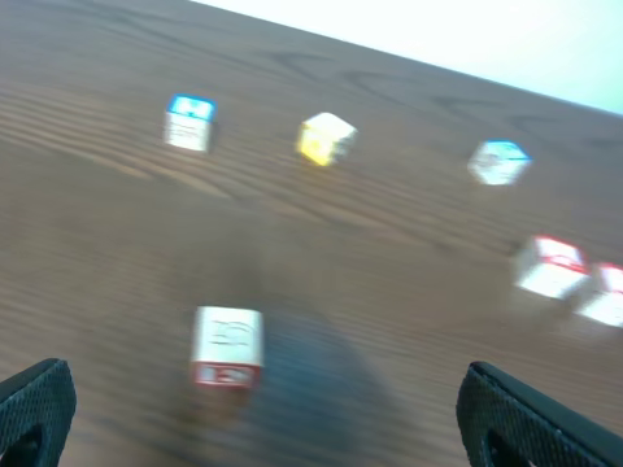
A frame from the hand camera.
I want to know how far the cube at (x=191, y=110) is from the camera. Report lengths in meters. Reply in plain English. Looks like 0.323 meters.
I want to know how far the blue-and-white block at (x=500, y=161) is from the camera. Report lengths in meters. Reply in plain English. Looks like 0.377 meters.
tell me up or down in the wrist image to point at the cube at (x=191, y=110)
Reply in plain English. That's a move up.
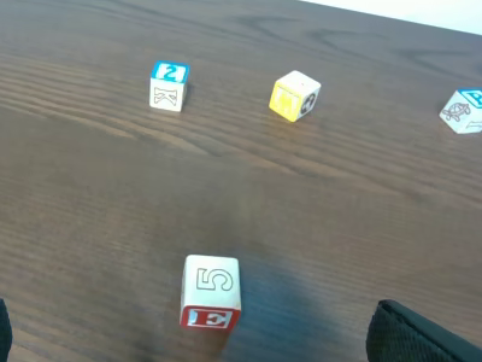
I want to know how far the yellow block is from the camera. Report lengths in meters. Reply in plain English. Looks like 0.350 meters.
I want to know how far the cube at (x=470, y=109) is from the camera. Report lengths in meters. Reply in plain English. Looks like 0.353 meters.
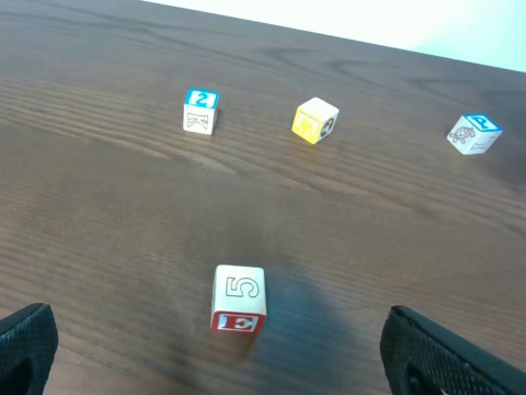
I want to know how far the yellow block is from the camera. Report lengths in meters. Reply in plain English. Looks like 0.350 meters.
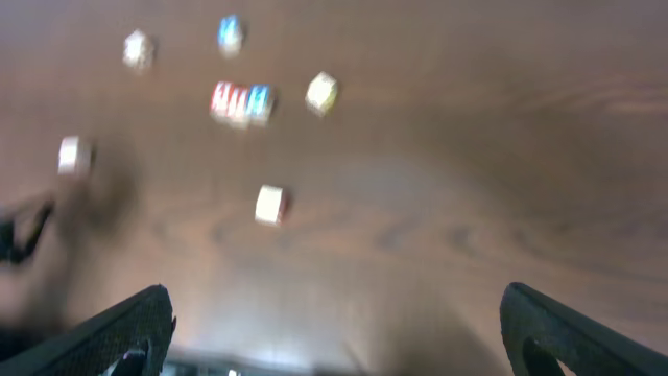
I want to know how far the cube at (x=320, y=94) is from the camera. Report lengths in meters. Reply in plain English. Looks like 0.505 meters.
